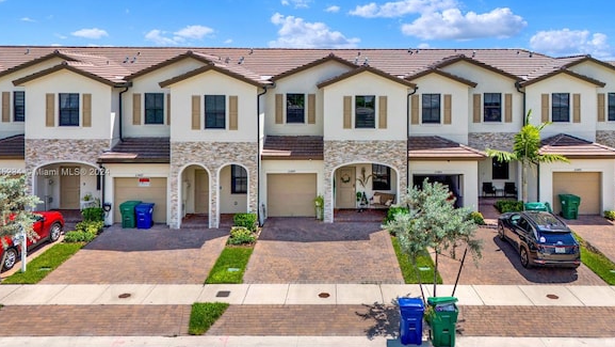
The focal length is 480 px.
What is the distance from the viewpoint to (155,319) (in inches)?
488

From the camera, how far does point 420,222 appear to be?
38.7ft

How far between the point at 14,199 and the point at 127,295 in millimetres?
3987

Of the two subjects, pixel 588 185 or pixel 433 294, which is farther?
pixel 588 185

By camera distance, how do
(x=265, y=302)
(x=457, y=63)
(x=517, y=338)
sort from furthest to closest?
(x=457, y=63) > (x=265, y=302) > (x=517, y=338)

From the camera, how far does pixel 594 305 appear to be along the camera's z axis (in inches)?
512

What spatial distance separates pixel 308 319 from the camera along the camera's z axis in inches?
484

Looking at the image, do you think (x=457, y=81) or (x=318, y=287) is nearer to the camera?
(x=318, y=287)

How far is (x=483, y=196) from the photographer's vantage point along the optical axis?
978 inches

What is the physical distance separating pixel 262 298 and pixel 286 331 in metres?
2.11

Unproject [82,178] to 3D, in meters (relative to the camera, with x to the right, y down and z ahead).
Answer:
(-10.60, 0.25, 22.86)

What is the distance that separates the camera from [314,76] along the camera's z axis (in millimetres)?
23023

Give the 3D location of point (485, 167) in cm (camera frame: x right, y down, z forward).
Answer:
(925, -33, 2488)

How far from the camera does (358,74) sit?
68.2 ft

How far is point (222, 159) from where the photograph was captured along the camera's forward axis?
20523 millimetres

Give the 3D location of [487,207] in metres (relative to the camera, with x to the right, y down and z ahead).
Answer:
(8.68, 1.64, 23.08)

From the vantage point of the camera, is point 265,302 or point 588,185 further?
point 588,185

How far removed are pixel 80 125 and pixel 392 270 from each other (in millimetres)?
14810

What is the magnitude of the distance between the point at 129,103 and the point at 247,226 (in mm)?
8529

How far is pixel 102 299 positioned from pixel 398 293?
8425 mm

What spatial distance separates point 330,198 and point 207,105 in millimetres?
6643

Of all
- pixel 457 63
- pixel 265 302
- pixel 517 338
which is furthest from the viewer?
pixel 457 63

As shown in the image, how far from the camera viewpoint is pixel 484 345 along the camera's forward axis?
10.9m
